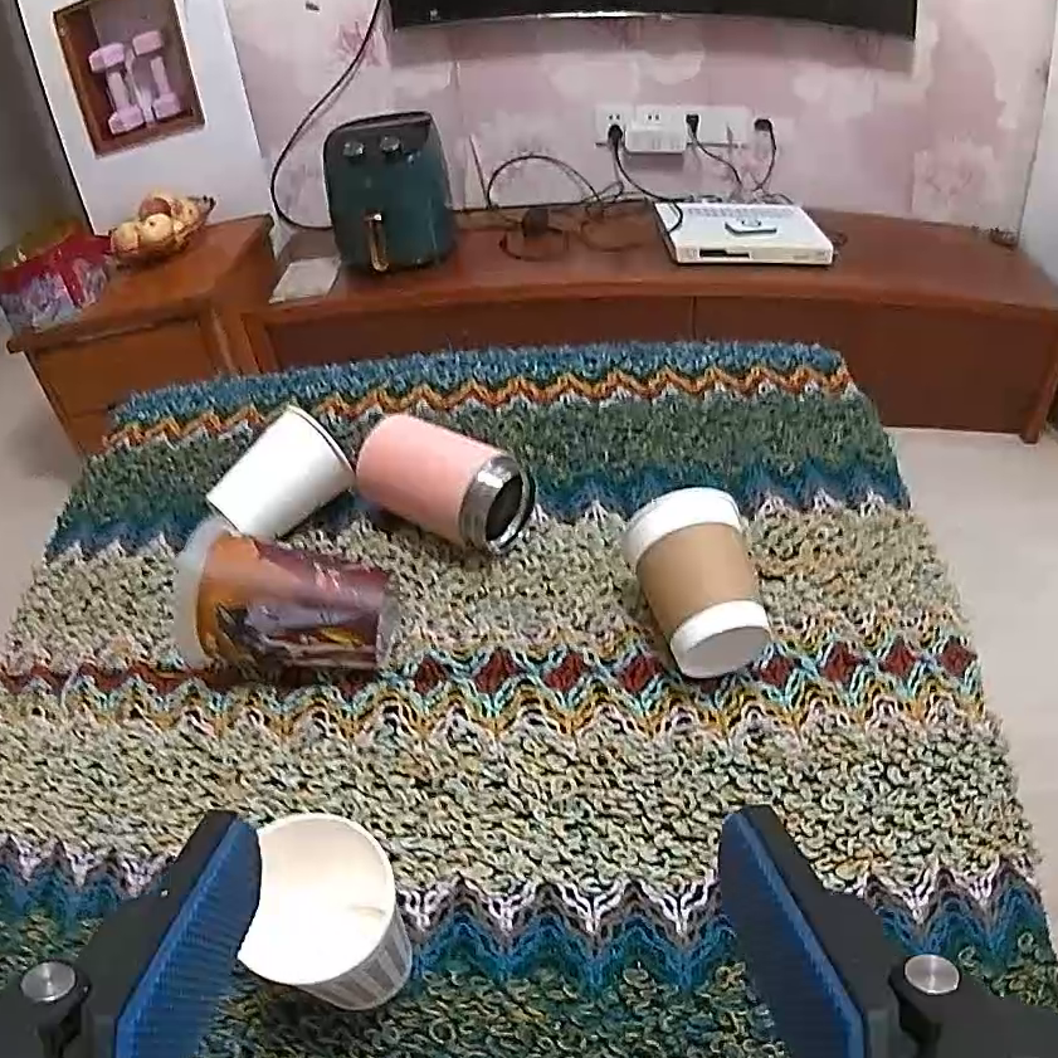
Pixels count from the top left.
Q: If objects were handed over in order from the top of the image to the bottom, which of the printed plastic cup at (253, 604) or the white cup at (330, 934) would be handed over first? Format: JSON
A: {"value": "the printed plastic cup"}
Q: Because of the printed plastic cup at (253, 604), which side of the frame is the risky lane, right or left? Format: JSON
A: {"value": "left"}
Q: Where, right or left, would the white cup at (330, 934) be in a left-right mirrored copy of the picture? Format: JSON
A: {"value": "right"}
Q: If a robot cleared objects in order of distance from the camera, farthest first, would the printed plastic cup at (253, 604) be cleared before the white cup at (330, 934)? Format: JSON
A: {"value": "yes"}
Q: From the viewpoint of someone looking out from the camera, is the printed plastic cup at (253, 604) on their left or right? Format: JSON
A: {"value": "left"}
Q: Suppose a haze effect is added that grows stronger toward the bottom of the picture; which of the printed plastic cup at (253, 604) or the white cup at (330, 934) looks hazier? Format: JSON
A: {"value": "the white cup"}
